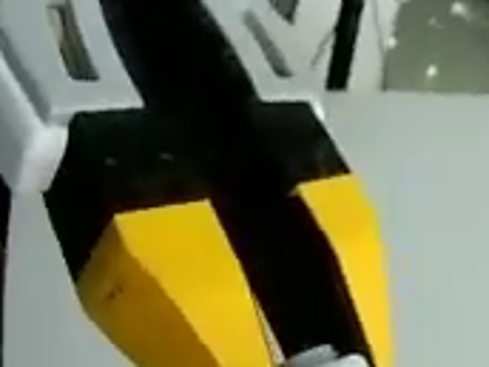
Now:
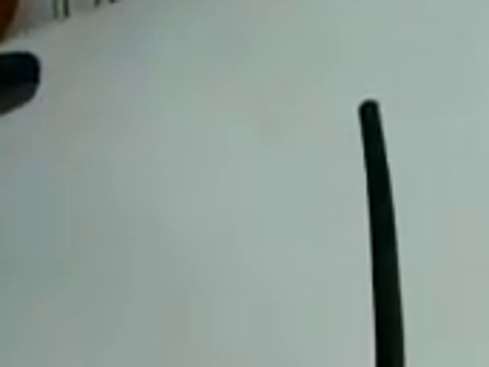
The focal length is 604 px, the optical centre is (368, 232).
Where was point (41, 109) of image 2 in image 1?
hidden
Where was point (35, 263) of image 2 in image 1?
hidden
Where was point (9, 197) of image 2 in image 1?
hidden
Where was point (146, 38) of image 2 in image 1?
hidden
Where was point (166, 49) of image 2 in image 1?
hidden
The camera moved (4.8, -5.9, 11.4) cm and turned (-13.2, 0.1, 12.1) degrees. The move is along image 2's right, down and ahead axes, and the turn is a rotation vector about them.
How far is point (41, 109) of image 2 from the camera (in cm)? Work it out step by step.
In image 1: hidden, so can't triangulate
Depth by eye ~ 38.5 cm
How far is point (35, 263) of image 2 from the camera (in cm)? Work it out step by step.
In image 1: hidden, so can't triangulate
Depth by eye ~ 29.9 cm
